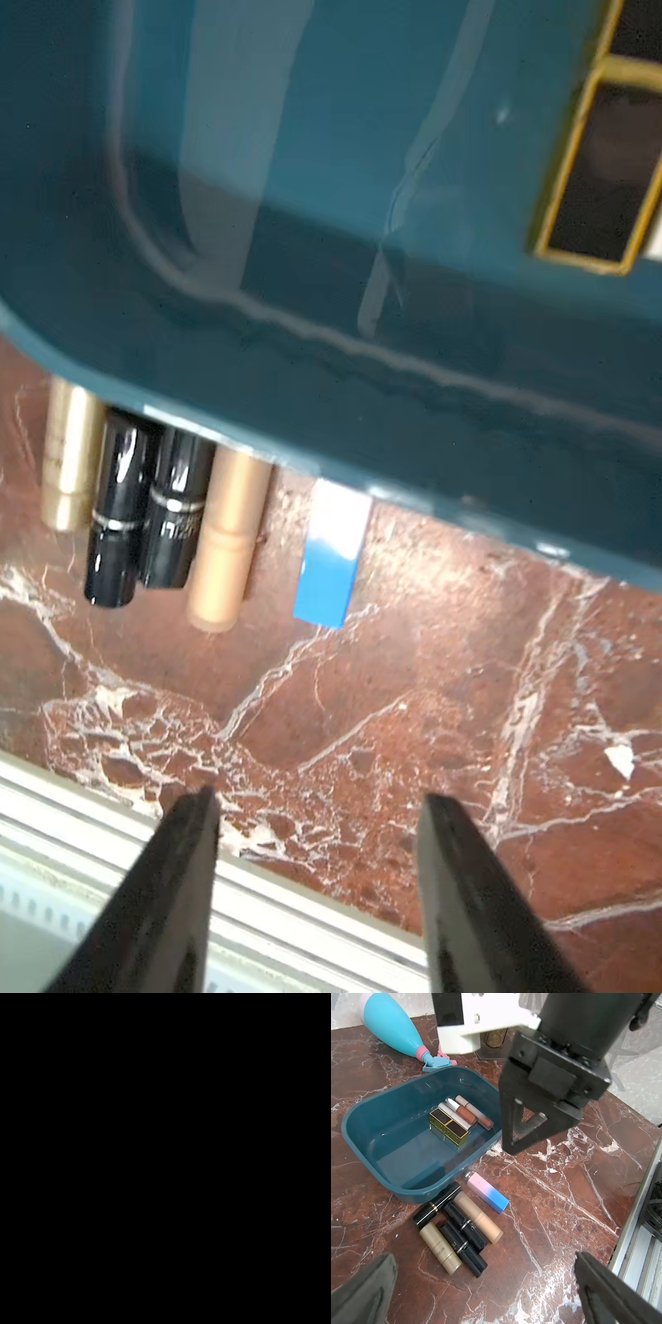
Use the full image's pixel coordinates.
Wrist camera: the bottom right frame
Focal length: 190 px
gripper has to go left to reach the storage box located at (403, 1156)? Yes.
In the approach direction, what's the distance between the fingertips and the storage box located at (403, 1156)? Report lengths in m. 0.209 m.
